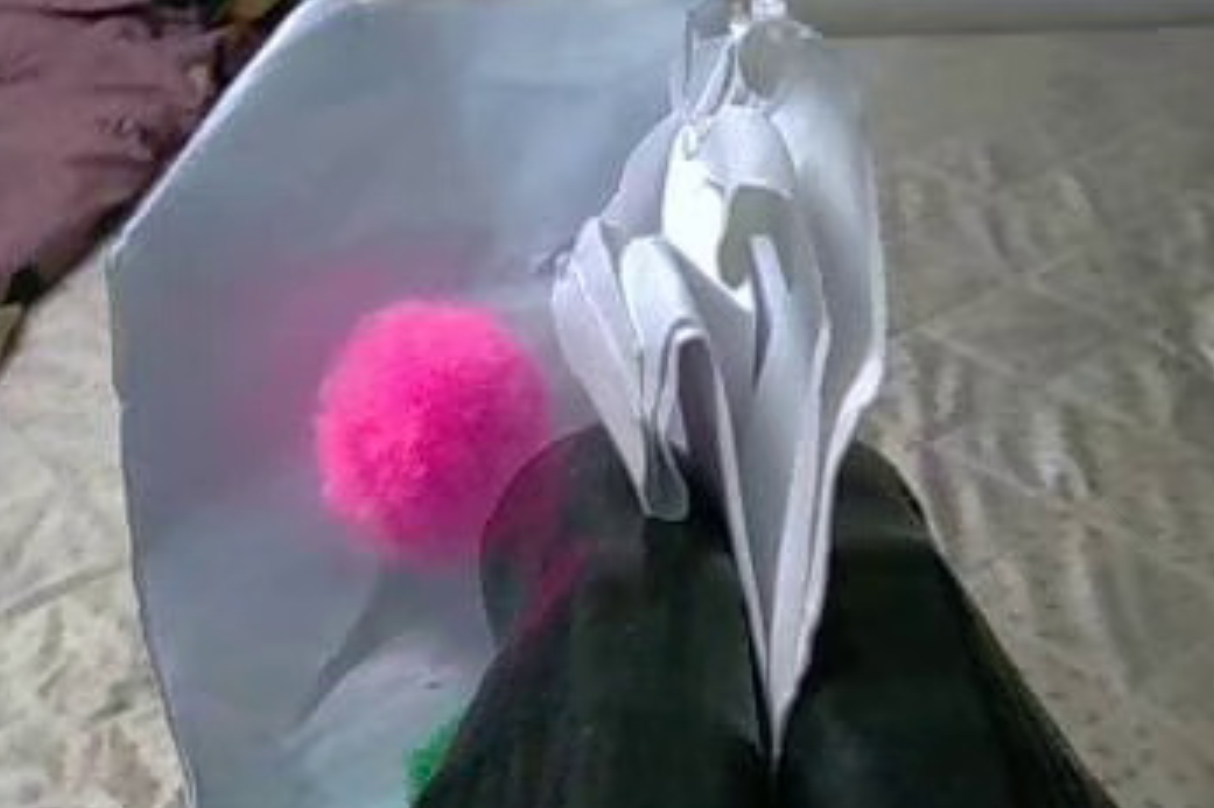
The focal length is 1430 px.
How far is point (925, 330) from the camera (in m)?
0.865
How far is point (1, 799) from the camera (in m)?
0.612
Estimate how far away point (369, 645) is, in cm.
11.6
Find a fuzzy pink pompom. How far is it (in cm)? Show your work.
Position in the image: (432, 424)
Endpoints: (355, 529), (495, 315)
Size in pixels = sqrt((495 - 355)**2 + (529 - 315)**2) = 256 px
True size ~ 2.0 cm
Depth = focal length * true size / size in pixels = 1430 * 2.0 / 256 = 11.2 cm
